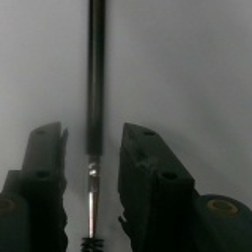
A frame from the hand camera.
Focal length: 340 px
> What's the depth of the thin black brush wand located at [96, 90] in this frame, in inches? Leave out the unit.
5
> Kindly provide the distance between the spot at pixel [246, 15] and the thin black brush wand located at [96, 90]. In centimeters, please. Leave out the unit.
5
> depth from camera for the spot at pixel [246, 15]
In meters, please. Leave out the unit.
0.12
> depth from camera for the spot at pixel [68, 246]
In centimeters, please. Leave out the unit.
12
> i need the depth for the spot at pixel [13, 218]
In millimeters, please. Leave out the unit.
63
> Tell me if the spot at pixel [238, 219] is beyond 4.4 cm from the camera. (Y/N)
Y
